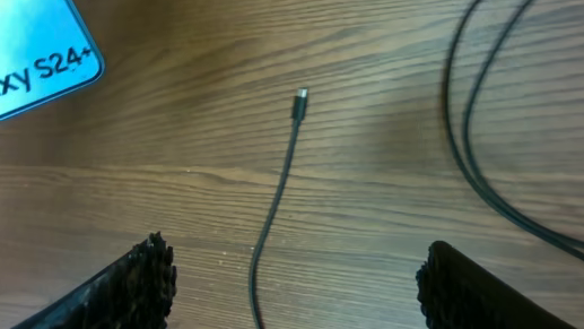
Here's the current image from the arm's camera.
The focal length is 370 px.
To aim the arm at the phone @ (25, 58), jog it 0.12m left and 0.03m up.
Counting only the direction the gripper points, the phone @ (25, 58) is ahead of the jaw tips by 0.09m.
